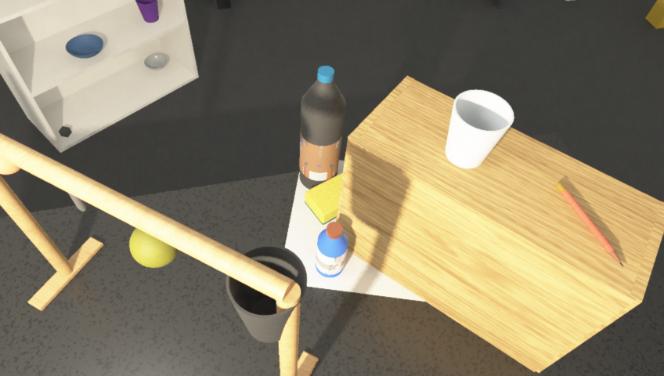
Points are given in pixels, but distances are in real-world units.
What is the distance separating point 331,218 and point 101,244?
0.474 meters

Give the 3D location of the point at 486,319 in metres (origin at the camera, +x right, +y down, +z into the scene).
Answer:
(0.279, 0.238, 0.859)

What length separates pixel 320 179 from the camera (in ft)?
3.462

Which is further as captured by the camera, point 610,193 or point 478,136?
point 610,193

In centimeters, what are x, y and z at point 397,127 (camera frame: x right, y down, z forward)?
(10.7, -10.0, 78.0)

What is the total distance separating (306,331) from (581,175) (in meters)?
0.546

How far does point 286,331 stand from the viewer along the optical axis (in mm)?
531

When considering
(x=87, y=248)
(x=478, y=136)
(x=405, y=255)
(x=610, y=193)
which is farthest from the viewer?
(x=87, y=248)

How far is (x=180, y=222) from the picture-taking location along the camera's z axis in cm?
101.6

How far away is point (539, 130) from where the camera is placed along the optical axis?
2279 millimetres

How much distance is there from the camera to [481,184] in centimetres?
72.0

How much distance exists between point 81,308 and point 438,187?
2.266ft

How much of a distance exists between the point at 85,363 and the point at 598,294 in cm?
83.2

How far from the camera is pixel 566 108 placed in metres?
2.387

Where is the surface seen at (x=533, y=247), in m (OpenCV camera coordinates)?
(0.283, 0.084, 0.668)

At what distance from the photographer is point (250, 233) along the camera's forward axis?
101.2 cm

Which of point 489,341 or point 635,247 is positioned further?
point 489,341

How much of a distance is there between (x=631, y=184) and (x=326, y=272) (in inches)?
70.48

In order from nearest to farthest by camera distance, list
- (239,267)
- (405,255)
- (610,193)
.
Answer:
(239,267)
(610,193)
(405,255)

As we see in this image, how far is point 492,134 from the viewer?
25.91 inches

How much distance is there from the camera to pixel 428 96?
2.723 ft

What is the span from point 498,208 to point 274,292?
0.383m
